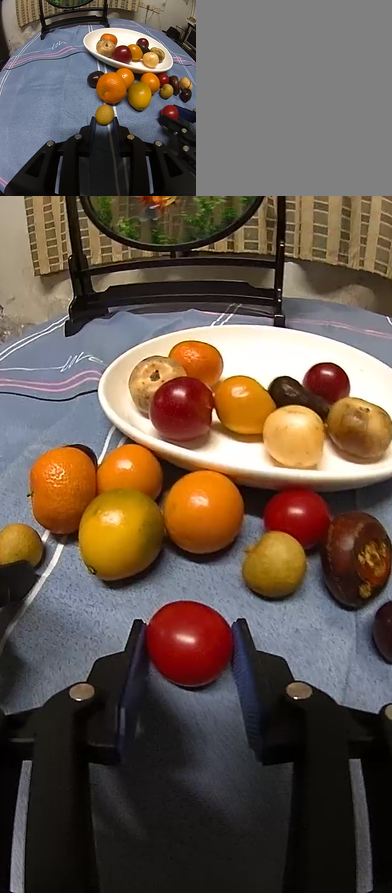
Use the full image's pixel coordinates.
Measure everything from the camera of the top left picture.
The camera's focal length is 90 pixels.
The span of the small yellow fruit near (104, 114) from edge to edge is 24 millimeters.
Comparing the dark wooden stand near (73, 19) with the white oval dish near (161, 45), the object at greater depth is the dark wooden stand.
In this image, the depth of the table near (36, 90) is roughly 147 millimeters.
